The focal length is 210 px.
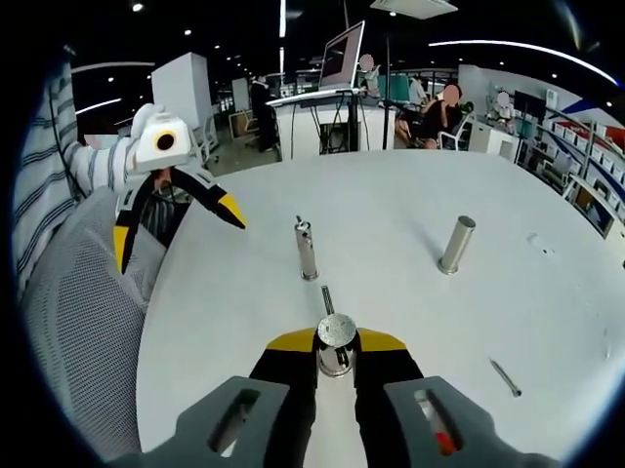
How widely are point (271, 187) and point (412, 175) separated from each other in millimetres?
288

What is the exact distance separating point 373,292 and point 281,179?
1.001ft

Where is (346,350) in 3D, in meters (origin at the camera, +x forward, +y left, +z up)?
(0.100, -0.011, -0.060)

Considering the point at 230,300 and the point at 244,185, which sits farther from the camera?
the point at 244,185

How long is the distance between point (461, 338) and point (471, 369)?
0.032 m

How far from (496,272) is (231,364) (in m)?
0.298

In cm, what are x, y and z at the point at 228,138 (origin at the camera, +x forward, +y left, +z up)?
(419.3, 234.8, 242.3)

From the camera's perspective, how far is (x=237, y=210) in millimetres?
235

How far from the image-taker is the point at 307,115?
5.311 ft

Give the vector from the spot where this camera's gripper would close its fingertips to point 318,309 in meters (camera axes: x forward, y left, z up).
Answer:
(0.055, 0.010, -0.001)

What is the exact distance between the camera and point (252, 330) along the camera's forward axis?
165 millimetres

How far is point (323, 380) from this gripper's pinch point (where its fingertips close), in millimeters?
44

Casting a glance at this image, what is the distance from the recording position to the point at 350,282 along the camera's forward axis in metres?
0.202

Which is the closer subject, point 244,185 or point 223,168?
point 244,185

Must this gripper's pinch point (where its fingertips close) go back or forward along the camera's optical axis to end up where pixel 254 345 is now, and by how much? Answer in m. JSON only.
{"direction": "forward", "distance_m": 0.027}

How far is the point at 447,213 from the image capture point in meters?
0.289

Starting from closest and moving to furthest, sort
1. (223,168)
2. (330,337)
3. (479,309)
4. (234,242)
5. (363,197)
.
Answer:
1. (330,337)
2. (479,309)
3. (234,242)
4. (363,197)
5. (223,168)

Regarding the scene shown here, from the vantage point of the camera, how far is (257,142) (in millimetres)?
3761

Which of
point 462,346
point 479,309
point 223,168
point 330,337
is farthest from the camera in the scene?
point 223,168

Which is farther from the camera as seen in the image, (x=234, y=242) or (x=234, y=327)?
(x=234, y=242)

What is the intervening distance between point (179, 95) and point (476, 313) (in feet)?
14.928

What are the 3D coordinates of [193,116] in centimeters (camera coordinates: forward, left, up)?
(277.6, 244.3, 228.4)

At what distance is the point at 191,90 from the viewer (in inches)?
97.52

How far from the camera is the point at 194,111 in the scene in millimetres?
2740

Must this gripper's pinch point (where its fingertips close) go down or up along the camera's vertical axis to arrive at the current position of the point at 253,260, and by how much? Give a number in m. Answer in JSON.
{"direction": "up", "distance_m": 0.037}

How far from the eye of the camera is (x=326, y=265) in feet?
0.726

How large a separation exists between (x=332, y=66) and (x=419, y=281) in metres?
0.757
